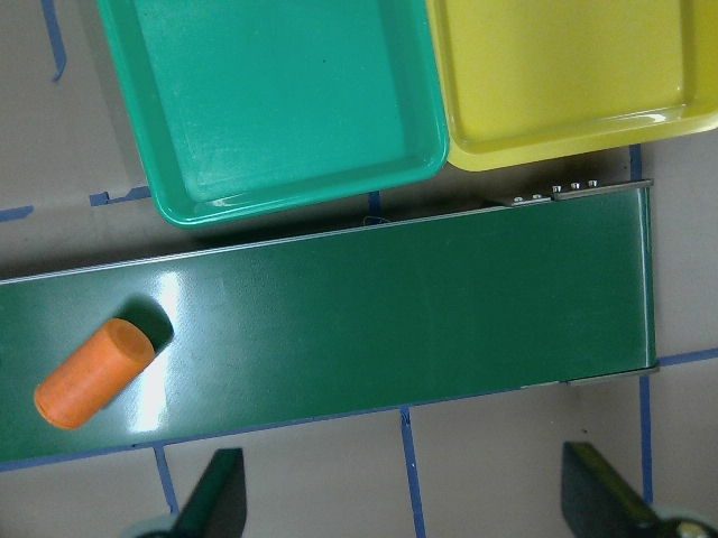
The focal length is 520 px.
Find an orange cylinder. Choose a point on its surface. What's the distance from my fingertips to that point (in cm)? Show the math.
Where the fingertips would meet: at (399, 456), depth ≈ 16.0 cm
Orange cylinder: at (118, 352), depth ≈ 39.1 cm
Forward = object depth − fingertip depth = 39.1 − 16.0 = 23.1 cm
Right of the fingertips ≈ -19.4 cm
Down from the fingertips ≈ 0.5 cm
Total distance = √(forward² + right² + down²) = √(23.1² + (-19.4)² + 0.5²) = 30.2 cm
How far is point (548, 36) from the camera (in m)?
0.44
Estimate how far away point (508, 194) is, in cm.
46.9
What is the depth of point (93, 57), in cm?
43.6
